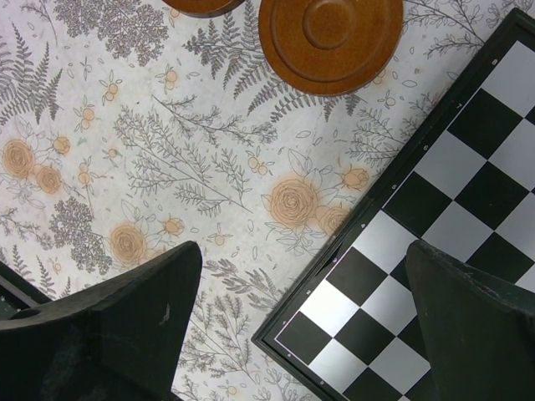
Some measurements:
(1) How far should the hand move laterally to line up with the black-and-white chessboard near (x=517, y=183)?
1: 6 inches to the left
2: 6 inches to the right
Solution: 2: 6 inches to the right
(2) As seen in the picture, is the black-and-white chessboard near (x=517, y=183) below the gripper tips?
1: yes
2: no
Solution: 2: no
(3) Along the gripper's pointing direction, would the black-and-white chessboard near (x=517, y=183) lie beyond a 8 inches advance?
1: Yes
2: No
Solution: 2: No
